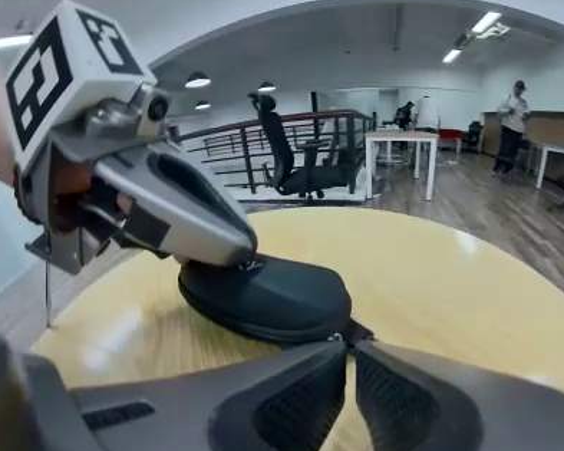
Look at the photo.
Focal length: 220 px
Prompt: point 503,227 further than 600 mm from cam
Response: Yes.

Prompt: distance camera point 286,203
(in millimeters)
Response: In this image, the depth of point 286,203 is roughly 2597 mm.

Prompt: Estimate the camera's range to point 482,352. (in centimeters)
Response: Relative to the camera, point 482,352 sits at a depth of 9.9 cm.

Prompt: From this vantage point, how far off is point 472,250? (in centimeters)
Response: The camera sees point 472,250 at a depth of 19.7 cm.

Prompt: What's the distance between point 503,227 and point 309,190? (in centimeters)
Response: Taking depth into account, point 503,227 and point 309,190 are 190.3 cm apart.

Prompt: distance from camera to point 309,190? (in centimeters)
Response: The estimated depth of point 309,190 from the camera is 180.4 cm.

